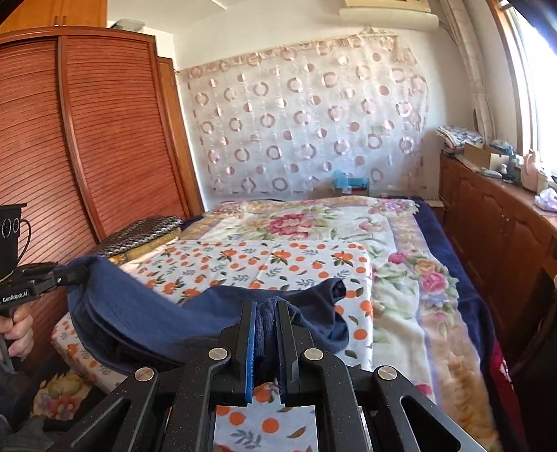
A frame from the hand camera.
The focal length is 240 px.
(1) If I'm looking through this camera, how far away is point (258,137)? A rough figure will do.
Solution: 215 cm
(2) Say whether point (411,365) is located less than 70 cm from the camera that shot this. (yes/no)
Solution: yes
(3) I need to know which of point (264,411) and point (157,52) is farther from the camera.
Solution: point (157,52)
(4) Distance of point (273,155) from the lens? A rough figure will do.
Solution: 220 cm
